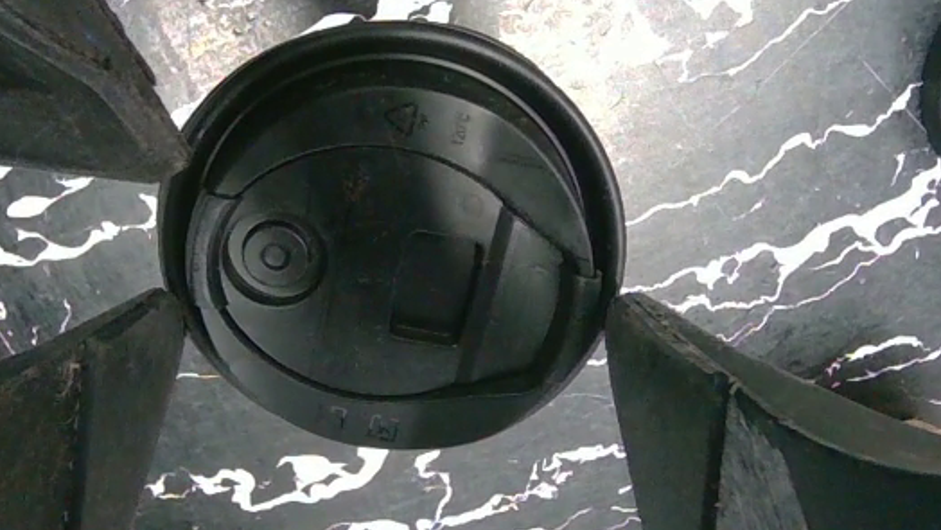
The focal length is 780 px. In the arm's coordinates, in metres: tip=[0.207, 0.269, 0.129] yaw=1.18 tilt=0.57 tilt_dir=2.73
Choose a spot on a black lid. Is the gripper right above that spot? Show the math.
Black lid: at (392, 259)
Spot straight below the gripper: (387, 304)
Gap right in the picture ≈ 0.000 m
Gap up in the picture ≈ 0.012 m
Picture right, in the arm's axes = (cos(yaw), sin(yaw)) = (cos(1.18), sin(1.18)) = (0.381, 0.925)
Picture up, in the arm's axes = (-sin(yaw), cos(yaw)) = (-0.925, 0.381)
Move = gap right × picture right + gap up × picture up = 0.000 × (0.381, 0.925) + 0.012 × (-0.925, 0.381) = (-0.011, 0.005) m
Goal = tip + move = (0.207, 0.269) + (-0.011, 0.005) = (0.196, 0.274) m
Distance to move = √((-0.011)² + 0.005²) = 0.012 m
Lined up (within 0.02 m)? 0.012 < 0.02, so yes
